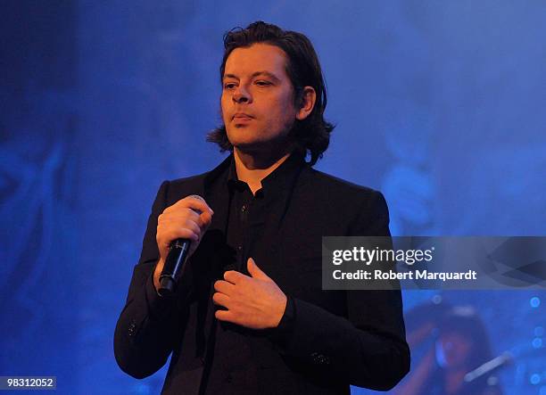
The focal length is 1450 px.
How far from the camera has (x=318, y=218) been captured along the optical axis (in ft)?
9.75

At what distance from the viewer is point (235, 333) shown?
2717mm

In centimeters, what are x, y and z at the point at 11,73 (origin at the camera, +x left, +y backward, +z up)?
(87, -486, 41)

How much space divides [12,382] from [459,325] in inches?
56.8

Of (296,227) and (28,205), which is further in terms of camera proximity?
(28,205)

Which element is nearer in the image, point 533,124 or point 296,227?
point 296,227

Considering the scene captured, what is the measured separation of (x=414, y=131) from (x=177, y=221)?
201 centimetres

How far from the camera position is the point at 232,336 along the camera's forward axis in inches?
107

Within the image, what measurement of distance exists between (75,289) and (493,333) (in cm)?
135

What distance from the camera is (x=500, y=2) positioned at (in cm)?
449

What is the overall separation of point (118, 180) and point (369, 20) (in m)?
0.96

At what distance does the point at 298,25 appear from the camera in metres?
4.58

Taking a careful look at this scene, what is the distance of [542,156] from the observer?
171 inches

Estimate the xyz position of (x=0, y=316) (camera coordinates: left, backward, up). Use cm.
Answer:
(89, -476, -39)

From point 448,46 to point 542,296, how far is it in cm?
82

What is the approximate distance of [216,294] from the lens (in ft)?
8.39

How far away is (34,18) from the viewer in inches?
193

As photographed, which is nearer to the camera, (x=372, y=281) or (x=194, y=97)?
(x=372, y=281)

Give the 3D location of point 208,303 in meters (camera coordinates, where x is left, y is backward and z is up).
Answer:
(0.12, -2.79, -0.20)

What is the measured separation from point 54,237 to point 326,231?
6.49 ft

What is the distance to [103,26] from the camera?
479 cm
